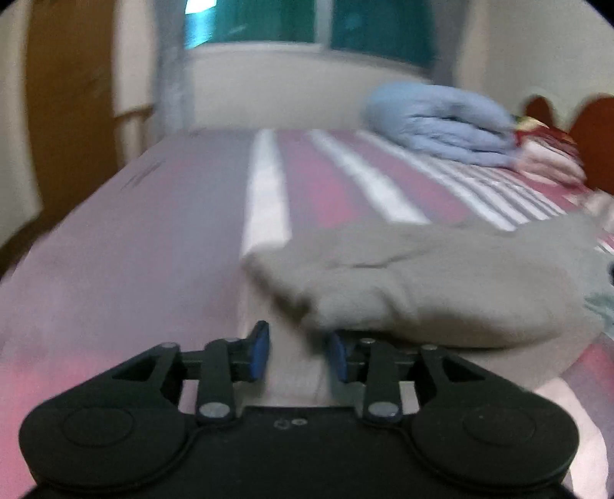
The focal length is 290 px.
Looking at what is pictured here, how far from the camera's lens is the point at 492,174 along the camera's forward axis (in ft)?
2.47

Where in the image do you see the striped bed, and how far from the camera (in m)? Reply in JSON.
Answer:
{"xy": [161, 245], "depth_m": 0.305}

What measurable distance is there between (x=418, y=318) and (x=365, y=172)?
0.48m

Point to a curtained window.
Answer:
(307, 22)

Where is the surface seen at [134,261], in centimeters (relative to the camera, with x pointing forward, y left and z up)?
(27.4, 18.2, 0.0)

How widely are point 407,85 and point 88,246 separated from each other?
1054mm

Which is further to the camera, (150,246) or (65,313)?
(150,246)

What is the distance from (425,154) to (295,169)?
1.677 feet

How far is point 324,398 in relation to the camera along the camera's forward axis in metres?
0.14

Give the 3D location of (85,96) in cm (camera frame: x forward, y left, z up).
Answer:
(106.7, 124.1, 94.5)

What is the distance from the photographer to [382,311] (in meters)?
0.14

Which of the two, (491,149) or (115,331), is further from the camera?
(491,149)

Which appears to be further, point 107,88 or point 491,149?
point 107,88

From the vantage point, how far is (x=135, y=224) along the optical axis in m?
0.34

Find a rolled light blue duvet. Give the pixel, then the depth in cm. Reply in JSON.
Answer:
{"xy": [441, 122], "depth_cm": 79.7}

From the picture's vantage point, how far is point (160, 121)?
4.049 ft

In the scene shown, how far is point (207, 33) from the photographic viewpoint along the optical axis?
1.17 m

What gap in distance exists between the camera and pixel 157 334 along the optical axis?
19.9cm

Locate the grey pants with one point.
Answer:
(430, 284)

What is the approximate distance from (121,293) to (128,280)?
21mm

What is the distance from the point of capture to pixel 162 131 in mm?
1270

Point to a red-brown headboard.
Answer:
(591, 131)
